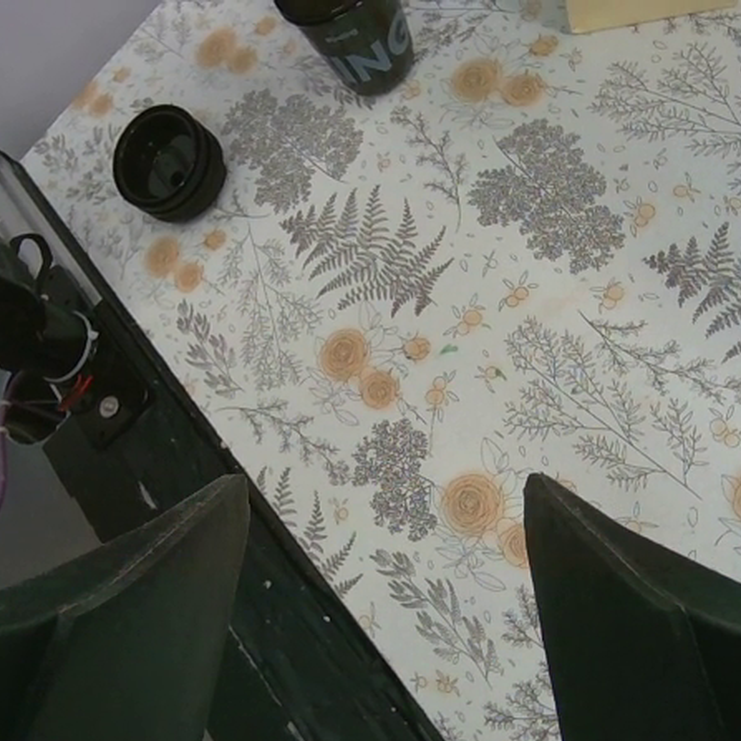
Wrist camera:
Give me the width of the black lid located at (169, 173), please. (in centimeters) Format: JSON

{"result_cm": 9.5}

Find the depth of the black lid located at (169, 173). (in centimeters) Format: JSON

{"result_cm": 55.8}

